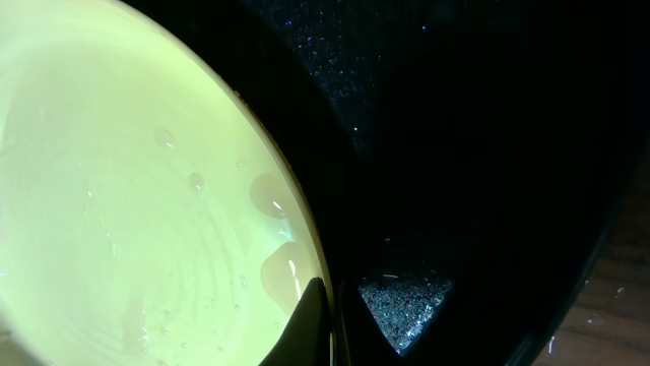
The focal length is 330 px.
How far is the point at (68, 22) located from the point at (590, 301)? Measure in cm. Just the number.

16.9

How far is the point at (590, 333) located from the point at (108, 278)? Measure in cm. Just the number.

15.8

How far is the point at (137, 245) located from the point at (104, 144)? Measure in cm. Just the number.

3.6

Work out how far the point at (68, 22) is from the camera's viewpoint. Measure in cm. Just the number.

10.0

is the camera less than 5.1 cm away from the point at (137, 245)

No.

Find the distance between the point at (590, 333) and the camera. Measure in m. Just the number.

0.088

